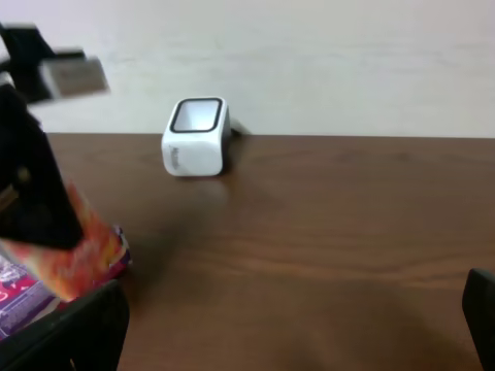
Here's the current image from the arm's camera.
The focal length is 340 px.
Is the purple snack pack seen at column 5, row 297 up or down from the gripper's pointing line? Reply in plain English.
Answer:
In the gripper frame, pointing straight at the purple snack pack seen at column 5, row 297 requires the gripper to move down.
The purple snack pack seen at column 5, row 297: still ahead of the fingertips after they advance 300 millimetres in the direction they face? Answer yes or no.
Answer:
no
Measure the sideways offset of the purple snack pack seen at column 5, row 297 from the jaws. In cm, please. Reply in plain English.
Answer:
The TCP must translate sideways to align with the purple snack pack seen at column 5, row 297, by 21.2 centimetres left.
